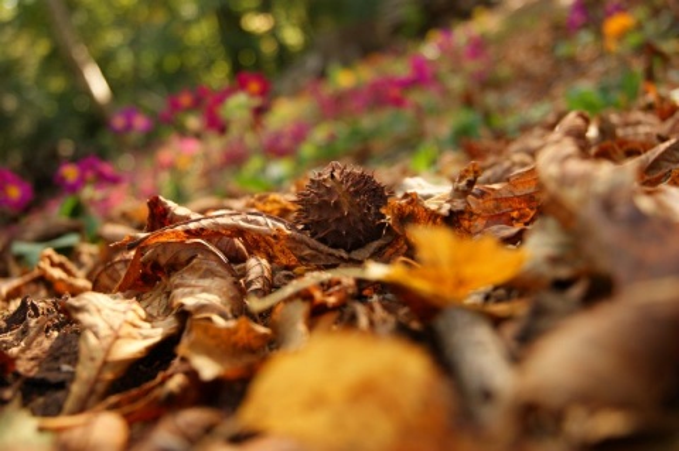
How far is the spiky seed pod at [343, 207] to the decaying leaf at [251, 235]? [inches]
2.0 inches.
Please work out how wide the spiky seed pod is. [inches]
1.8 inches.
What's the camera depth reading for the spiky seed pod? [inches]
21.1 inches.
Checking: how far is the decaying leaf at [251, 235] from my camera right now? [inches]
21.3 inches.
